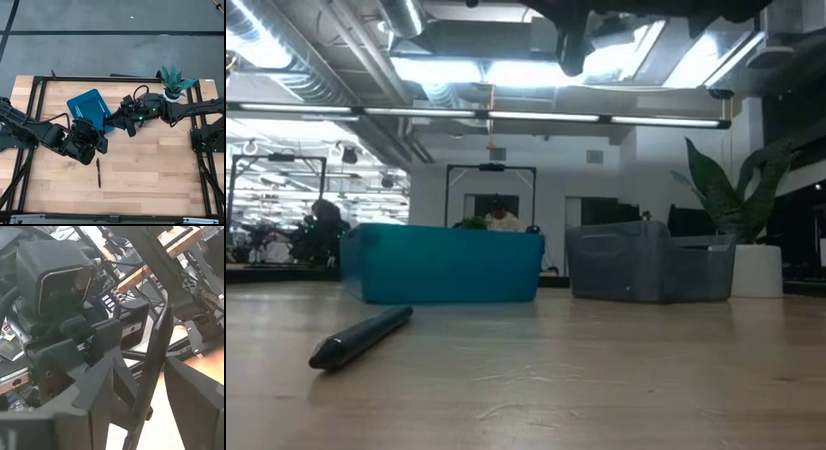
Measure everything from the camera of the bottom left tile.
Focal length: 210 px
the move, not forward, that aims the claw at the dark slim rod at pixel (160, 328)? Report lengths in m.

right: 0.008; up: 0.023

